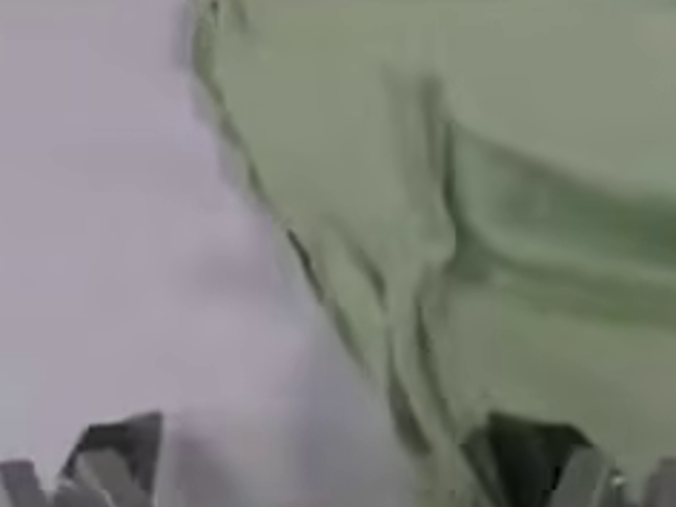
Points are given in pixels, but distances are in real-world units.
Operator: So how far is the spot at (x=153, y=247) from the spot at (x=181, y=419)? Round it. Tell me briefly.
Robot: Roughly 7 centimetres in a straight line.
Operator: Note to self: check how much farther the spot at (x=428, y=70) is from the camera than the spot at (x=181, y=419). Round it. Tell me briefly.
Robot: Something like 14 centimetres.
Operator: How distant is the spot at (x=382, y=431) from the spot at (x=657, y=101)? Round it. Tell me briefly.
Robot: roughly 21 centimetres
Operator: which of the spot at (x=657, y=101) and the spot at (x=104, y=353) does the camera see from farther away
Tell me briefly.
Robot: the spot at (x=657, y=101)
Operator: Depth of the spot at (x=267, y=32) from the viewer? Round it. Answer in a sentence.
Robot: It's 40 centimetres away.
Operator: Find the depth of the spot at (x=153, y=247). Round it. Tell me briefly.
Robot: Roughly 29 centimetres from the viewpoint.
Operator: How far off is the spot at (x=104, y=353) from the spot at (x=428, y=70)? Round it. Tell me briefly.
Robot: Somewhere around 19 centimetres.
